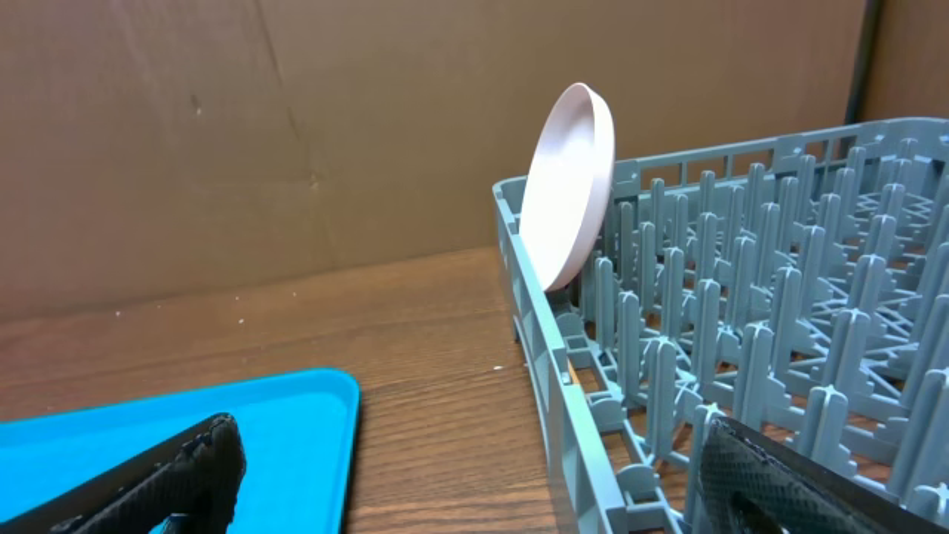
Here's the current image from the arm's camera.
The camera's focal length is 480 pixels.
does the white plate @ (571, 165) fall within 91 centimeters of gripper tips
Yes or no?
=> yes
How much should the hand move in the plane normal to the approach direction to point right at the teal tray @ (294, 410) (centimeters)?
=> left by 14.6 centimeters; down by 20.1 centimeters
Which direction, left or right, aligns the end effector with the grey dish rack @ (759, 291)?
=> right
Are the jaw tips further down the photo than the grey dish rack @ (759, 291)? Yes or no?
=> yes
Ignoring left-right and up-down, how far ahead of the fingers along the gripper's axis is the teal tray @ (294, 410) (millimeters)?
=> ~236 millimeters
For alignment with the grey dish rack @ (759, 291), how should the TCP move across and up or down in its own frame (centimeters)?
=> right by 23.8 centimeters; down by 11.3 centimeters
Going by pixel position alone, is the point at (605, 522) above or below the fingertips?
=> below
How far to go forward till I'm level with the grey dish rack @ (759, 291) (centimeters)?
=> ~28.2 centimeters
